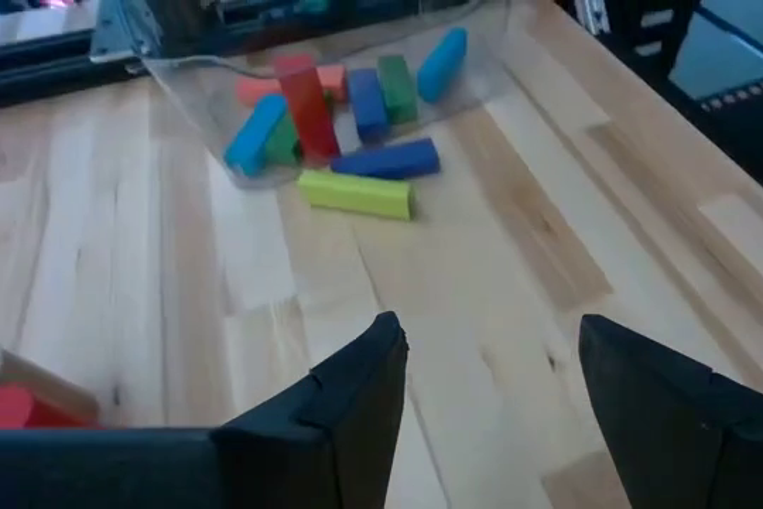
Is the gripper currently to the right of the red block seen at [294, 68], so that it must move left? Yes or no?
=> Yes.
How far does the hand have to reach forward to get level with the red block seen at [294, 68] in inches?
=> 8.4in.
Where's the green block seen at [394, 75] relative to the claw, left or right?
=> Left.
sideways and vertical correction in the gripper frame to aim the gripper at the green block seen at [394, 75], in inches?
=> 2.3in left; 2.7in up.
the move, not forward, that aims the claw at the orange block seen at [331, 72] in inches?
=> 4.4in left; 2.8in up.
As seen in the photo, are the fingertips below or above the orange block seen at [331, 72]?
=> Below.
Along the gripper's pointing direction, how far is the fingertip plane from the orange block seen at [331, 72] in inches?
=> 12.5in.
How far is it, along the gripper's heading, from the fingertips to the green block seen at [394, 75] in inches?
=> 12.2in.
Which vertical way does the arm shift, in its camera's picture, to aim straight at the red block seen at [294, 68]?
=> Up.
